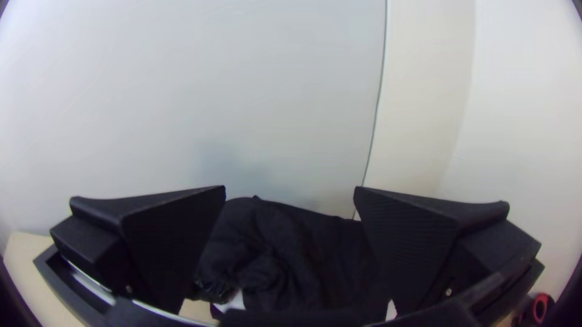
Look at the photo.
please estimate depth for the point at (204, 49)
(A) 68.9 cm (B) 139.2 cm (C) 16.9 cm (D) 34.1 cm
Answer:
D
How far from the camera would you say the point at (359, 136) is?
(A) 60.7 cm (B) 35.9 cm (C) 102.6 cm (D) 21.2 cm
Answer:
A
I need the actual distance from the point at (256, 119) to the point at (204, 49), not the on-screen one.
(A) 18.5 cm (B) 34.6 cm
Answer:
A
Report the depth value at the point at (379, 100).
(A) 58.7 cm (B) 96.6 cm
Answer:
A
